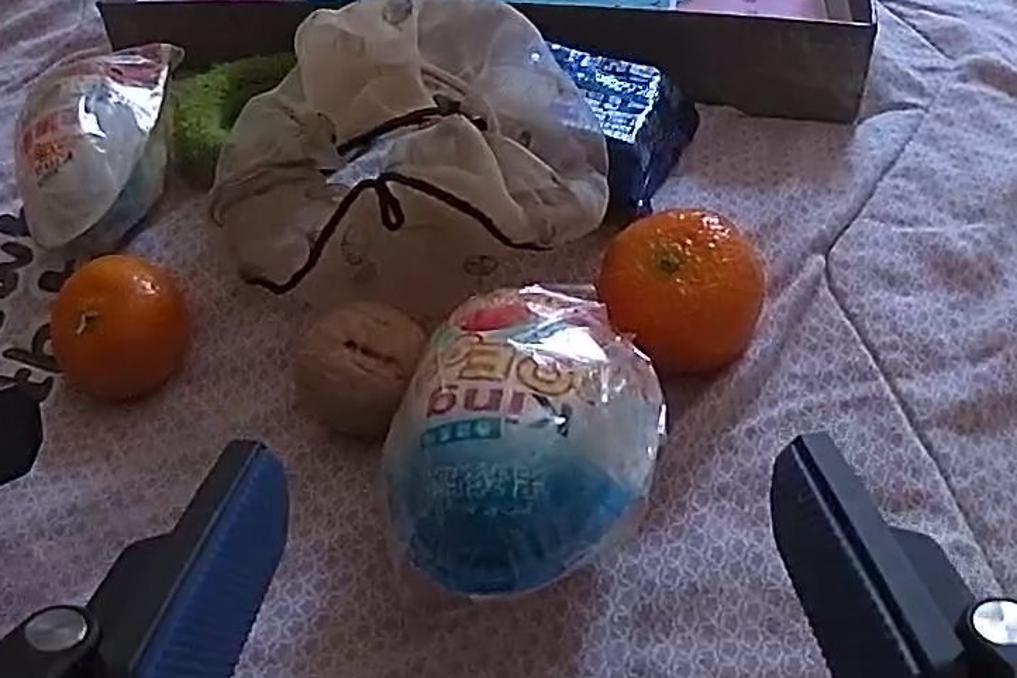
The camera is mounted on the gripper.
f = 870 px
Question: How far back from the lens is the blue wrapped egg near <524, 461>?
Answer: About 14.4 cm.

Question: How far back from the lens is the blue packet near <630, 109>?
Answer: About 24.7 cm.

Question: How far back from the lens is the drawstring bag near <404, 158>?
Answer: About 19.3 cm.

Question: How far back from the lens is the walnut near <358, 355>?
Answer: About 18.8 cm.

